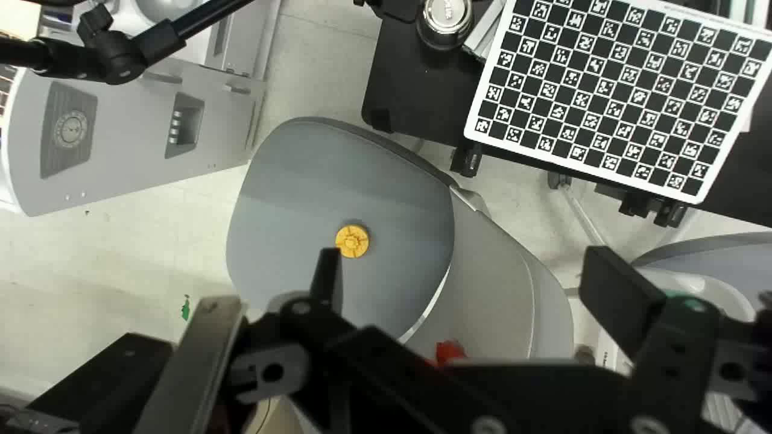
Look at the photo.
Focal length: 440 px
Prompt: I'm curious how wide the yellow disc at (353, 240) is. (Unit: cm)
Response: About 7.8 centimetres.

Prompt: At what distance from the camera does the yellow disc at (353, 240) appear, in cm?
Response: About 96.9 centimetres.

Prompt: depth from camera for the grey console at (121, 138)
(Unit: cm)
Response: About 79.7 centimetres.

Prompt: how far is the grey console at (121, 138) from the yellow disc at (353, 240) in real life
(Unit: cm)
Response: About 48.0 centimetres.

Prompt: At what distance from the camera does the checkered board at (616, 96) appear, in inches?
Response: About 21.9 inches.

